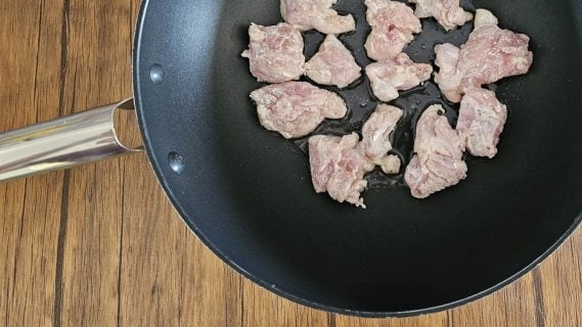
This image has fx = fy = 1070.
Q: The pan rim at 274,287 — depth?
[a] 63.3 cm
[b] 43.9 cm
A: [a]
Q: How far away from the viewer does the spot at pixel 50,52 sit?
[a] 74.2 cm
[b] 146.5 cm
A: [a]
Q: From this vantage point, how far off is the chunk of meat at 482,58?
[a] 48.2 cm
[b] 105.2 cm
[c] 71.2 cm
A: [c]
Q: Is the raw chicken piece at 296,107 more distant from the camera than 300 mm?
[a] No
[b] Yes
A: [b]
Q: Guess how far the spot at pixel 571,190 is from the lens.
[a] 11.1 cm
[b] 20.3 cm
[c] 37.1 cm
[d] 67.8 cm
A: [d]
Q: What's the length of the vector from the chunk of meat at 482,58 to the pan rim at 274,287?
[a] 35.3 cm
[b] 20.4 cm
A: [b]
